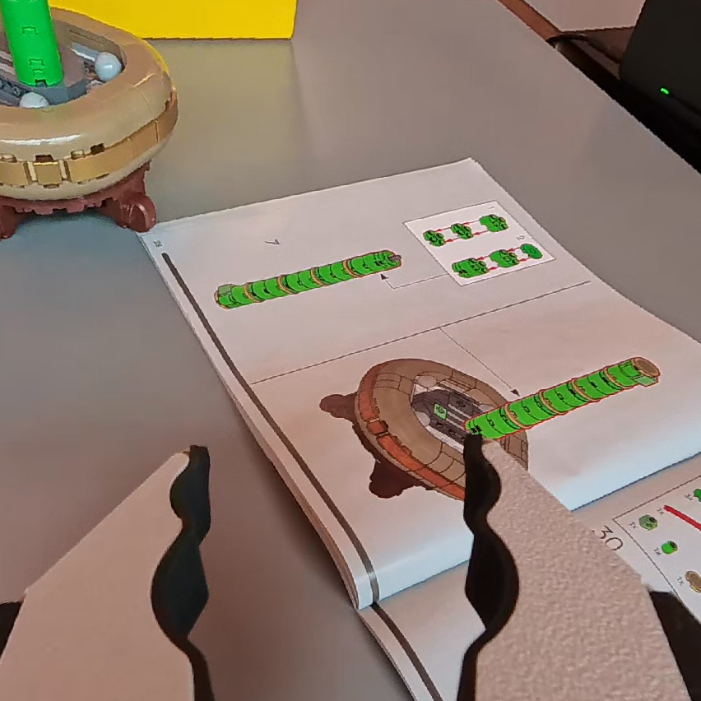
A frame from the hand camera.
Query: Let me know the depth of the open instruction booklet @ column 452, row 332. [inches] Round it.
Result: 11 inches
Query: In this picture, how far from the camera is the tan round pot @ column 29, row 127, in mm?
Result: 244 millimetres
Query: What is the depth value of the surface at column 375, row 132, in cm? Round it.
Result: 38 centimetres
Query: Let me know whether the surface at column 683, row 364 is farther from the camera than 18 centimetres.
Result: Yes
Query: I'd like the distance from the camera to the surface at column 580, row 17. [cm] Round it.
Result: 54 centimetres
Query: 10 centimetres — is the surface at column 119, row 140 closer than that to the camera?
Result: No
